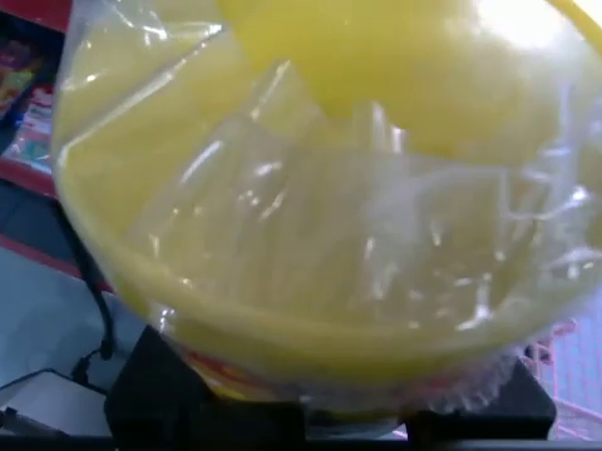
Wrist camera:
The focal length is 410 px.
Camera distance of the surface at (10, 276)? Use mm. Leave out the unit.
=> 1099
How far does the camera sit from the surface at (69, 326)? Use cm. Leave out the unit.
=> 106.3
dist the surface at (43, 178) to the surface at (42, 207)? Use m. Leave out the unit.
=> 0.465
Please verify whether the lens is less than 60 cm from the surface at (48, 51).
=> no
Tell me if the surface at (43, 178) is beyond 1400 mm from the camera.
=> no
